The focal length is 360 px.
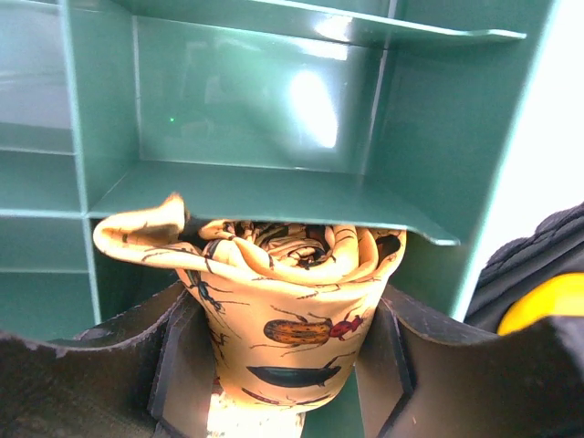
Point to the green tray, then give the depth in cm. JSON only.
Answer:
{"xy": [246, 91], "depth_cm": 15.7}

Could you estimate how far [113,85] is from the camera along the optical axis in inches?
4.78

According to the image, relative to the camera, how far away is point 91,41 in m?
0.10

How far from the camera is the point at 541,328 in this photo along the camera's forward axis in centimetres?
3.9

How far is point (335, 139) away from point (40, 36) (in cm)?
12.8

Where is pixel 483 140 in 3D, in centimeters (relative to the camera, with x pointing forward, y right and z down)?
(10.3, 5.5, -2.3)

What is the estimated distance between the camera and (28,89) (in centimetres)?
14.5

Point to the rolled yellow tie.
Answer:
(283, 274)

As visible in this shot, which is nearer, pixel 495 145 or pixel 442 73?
pixel 495 145

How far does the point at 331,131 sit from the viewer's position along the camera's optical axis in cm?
17.0

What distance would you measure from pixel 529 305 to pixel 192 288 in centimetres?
21.6

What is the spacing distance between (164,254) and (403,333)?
0.183 feet

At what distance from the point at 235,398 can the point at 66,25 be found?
0.374 ft

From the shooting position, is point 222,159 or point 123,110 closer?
point 123,110

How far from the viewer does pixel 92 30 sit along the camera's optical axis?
10.4 centimetres

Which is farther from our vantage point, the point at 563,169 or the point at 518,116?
the point at 563,169

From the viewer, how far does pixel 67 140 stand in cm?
15.5

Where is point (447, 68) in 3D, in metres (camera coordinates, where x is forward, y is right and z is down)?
(0.118, 0.051, -0.051)

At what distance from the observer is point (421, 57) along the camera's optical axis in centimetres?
13.4
